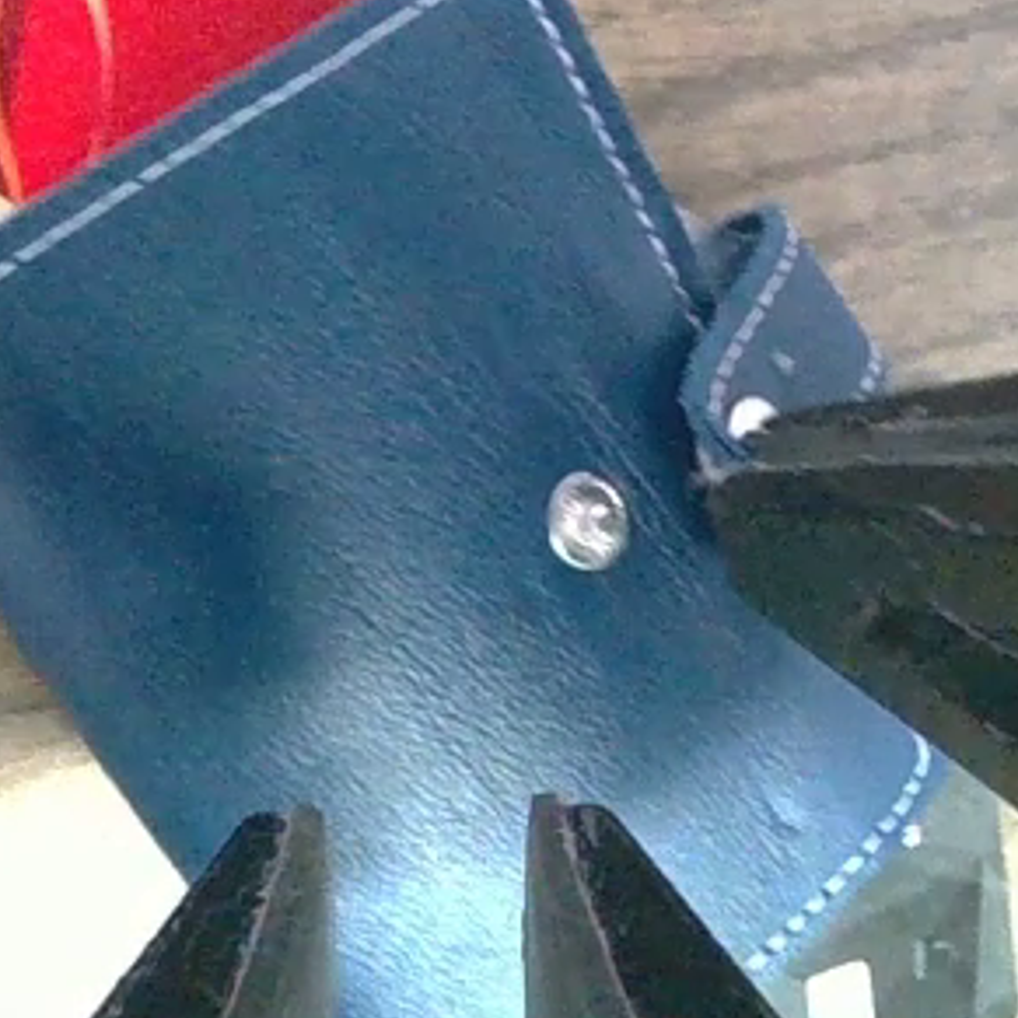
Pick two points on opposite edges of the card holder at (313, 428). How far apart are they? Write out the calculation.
Physical span ≈ 8.4 cm
Edge pixels: (127, 793), (829, 288)
Span in the image = sqrt((829 - 127)^2 + (793 - 288)^2) = 865 px
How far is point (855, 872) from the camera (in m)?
0.147
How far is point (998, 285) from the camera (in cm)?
17.2
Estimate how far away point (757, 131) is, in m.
0.159
